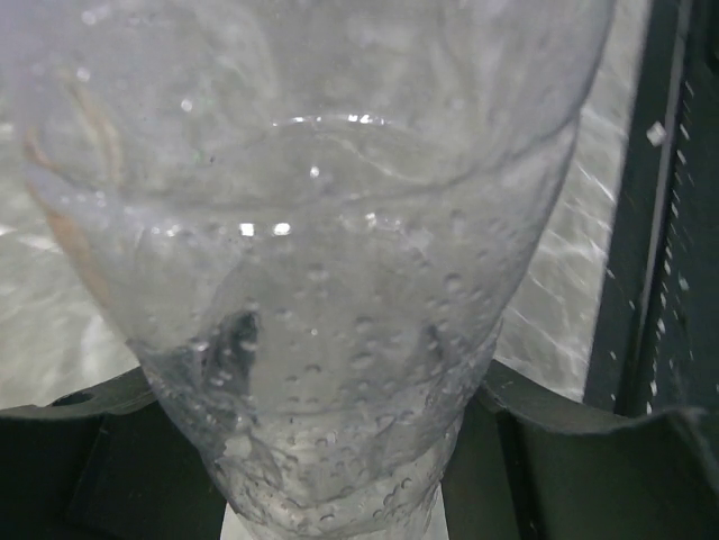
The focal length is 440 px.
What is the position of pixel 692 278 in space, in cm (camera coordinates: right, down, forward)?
(20.9, 0.4, 27.2)

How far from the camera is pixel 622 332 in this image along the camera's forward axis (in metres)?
0.269

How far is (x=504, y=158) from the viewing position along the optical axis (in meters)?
0.297

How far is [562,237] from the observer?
286mm

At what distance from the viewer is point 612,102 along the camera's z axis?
0.313m

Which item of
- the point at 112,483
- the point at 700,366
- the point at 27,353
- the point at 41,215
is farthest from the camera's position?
the point at 41,215

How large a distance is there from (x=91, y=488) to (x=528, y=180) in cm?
29.5

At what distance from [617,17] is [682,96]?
0.080 metres

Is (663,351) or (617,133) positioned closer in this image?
(663,351)

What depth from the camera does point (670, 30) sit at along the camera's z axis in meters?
0.333

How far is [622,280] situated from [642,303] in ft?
0.058

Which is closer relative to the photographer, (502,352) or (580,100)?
(502,352)

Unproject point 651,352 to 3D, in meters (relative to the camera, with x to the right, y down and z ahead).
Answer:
(0.177, 0.048, 0.263)

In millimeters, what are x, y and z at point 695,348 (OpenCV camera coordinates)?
(201, 45, 259)

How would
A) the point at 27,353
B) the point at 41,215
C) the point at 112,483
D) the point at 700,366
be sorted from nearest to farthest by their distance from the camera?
the point at 112,483 < the point at 700,366 < the point at 27,353 < the point at 41,215

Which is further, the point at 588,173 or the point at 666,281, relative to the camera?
the point at 588,173

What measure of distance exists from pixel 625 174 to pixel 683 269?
0.240 ft

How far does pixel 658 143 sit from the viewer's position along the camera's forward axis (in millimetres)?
305

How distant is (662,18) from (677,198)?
0.156 meters

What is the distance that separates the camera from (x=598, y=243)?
0.284 meters

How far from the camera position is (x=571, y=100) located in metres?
0.314

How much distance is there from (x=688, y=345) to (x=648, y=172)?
119 millimetres

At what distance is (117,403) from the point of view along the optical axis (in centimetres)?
7.6
